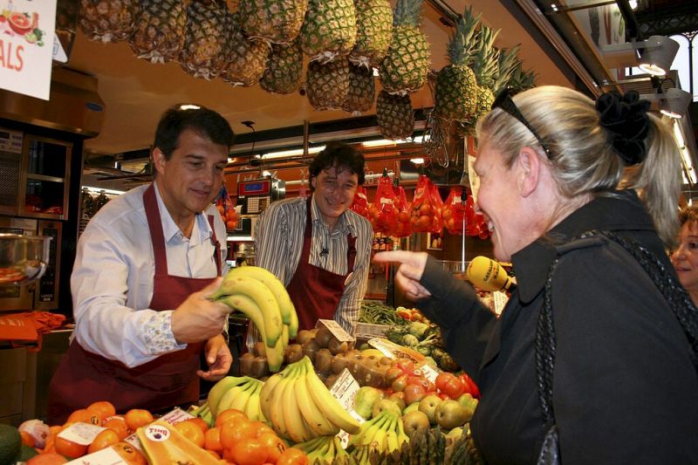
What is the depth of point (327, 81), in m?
2.74
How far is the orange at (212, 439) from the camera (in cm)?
174.4
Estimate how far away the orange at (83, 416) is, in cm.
185.8
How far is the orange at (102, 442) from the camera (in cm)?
157.7
